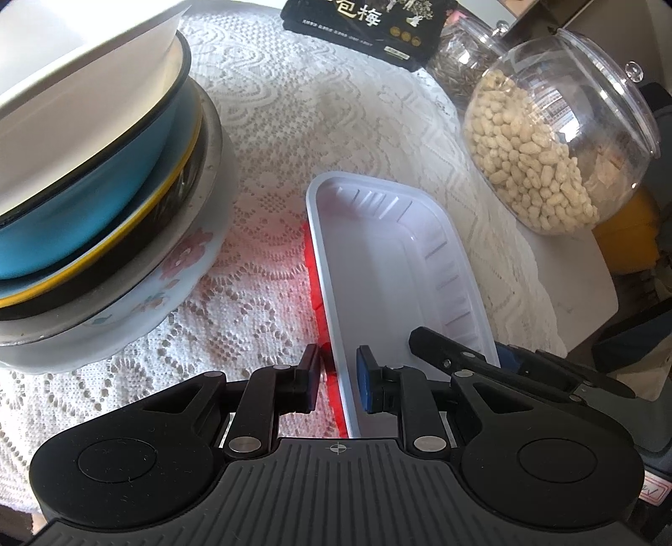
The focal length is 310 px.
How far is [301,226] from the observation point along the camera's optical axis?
0.201m

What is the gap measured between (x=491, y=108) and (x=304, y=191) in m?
0.274

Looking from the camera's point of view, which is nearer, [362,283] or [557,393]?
[557,393]

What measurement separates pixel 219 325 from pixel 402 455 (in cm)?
12.1

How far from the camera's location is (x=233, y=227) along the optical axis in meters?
0.179

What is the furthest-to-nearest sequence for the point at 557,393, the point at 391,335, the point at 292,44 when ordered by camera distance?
the point at 292,44, the point at 391,335, the point at 557,393

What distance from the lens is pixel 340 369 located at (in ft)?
0.423

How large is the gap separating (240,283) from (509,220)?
330mm

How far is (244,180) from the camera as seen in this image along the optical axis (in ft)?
0.650

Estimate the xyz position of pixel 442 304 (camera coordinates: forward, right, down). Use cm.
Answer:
(20.4, 7.1, 1.8)

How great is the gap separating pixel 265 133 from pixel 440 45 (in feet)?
1.283

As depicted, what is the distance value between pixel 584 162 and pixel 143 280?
0.429 metres

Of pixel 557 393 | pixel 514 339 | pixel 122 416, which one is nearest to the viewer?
pixel 122 416

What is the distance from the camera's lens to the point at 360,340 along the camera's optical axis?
178mm

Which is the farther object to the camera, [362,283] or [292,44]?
[292,44]

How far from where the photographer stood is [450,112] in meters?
0.400

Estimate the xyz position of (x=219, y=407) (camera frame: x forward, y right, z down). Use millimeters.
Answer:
(83, -35, 38)

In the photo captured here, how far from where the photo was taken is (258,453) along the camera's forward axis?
2.28 inches

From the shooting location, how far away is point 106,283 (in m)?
0.079

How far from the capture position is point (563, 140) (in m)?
0.275

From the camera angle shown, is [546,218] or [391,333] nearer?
[391,333]

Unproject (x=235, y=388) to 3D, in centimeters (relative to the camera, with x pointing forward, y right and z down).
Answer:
(9.0, -3.2, 3.5)
